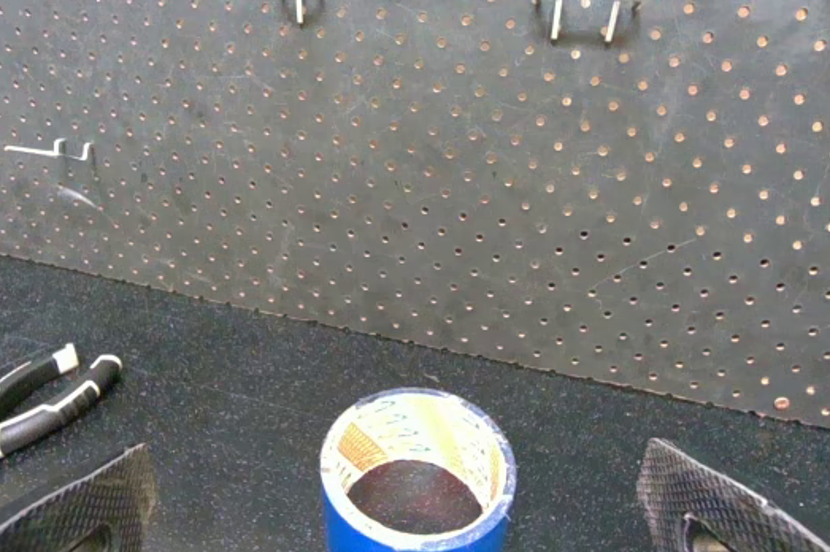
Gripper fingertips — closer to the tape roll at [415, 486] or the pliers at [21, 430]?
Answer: the tape roll
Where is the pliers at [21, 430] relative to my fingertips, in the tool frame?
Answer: 21.3 cm to the left, 13.1 cm down, 13.9 cm forward
